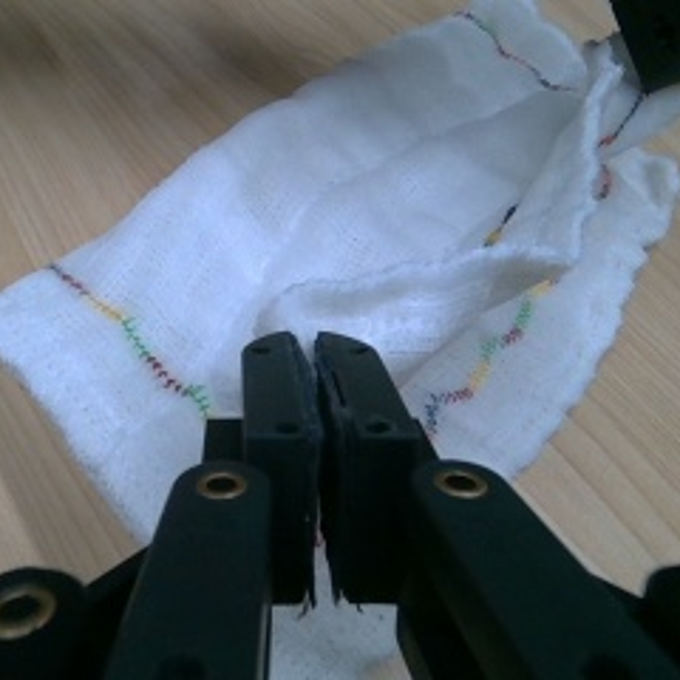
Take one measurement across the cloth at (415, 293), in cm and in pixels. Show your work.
Physical size ≈ 14.8 cm
Endpoints: (284, 101), (529, 459)
Apparent size = √((529 - 284)² + (459 - 101)²) = 434 px
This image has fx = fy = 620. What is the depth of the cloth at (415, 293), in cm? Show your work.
Depth = focal length · physical size / apparent size = 620 · 14.8 / 434 = 21.1 cm
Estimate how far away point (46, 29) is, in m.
0.240
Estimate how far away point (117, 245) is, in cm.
18.4
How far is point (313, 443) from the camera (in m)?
0.079
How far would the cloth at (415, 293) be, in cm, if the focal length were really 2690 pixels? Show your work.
Depth = focal length · physical size / apparent size = 2690 · 14.8 / 434 = 91.7 cm
